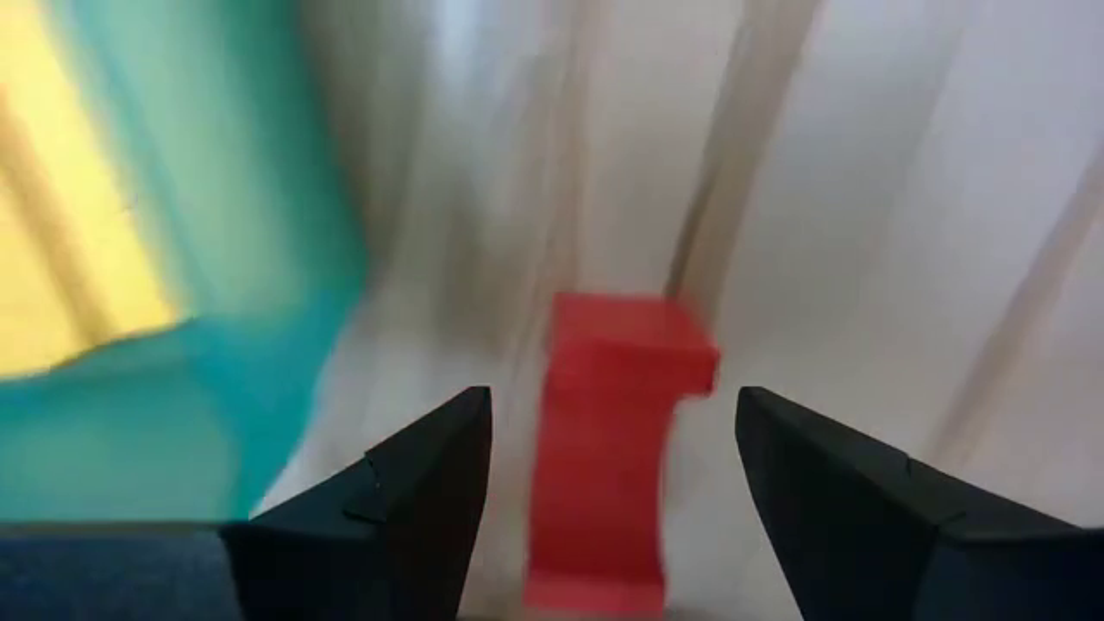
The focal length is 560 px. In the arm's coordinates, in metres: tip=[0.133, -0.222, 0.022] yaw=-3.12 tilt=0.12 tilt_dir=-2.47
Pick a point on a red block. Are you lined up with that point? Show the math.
Red block: pixel (608, 452)
Spot straight below the gripper: (608, 413)
Offset right in the image: about 0.000 m
Offset up in the image: about -0.006 m
Image right, in the arm's axes = (cos(yaw), sin(yaw)) = (cos(-3.12), sin(-3.12)) = (-1.000, -0.022)
Image up, in the arm's axes = (-sin(yaw), cos(yaw)) = (0.022, -1.000)
Move = offset right * image right + offset up * image up = 0.000 * (-1.000, -0.022) + (-0.006) * (0.022, -1.000) = (0.000, 0.006) m
Target = tip + move = (0.133, -0.222) + (0.000, 0.006) = (0.133, -0.216) m
Distance to move = sqrt(0.000^2 + 0.006^2) = 0.006 m
Lined up (within 0.02 m)? 0.006 < 0.02, so yes
